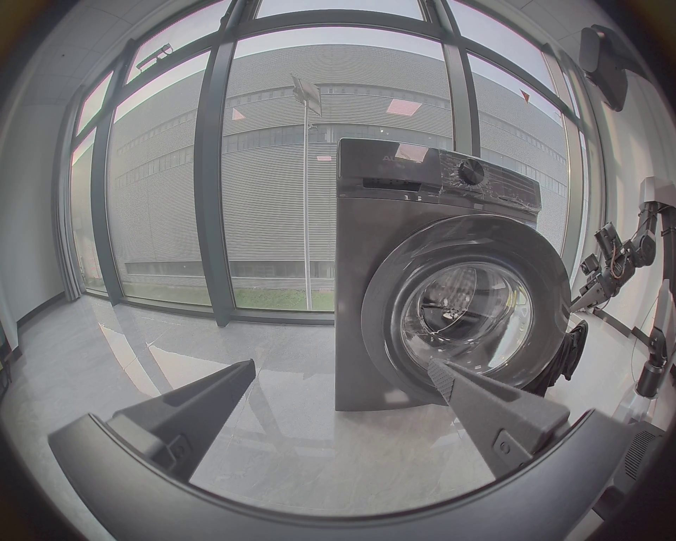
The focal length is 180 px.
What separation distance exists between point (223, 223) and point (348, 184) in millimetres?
993

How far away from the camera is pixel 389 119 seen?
0.82 meters

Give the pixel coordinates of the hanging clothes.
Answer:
(567, 352)

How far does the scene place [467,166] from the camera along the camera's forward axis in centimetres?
31.1

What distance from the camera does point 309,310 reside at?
1184mm

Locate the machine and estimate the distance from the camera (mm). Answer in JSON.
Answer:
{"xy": [373, 282], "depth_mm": 371}

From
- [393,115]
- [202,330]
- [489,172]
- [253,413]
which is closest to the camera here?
[489,172]

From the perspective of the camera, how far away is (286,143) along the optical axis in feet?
2.85

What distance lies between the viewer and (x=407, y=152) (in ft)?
1.04

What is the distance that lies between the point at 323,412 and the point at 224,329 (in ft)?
2.70

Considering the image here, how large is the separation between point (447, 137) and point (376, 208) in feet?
3.32

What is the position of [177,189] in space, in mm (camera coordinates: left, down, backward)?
(1063, -539, -911)

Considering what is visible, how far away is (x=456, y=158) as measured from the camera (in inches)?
12.46

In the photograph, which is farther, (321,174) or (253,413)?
(321,174)

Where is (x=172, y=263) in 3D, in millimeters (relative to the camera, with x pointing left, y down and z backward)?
(1221, -49, -1075)

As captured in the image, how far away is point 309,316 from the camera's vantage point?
115.5 cm

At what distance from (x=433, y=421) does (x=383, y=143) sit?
2.867ft

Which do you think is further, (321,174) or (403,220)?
(321,174)

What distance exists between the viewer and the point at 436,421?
504 millimetres
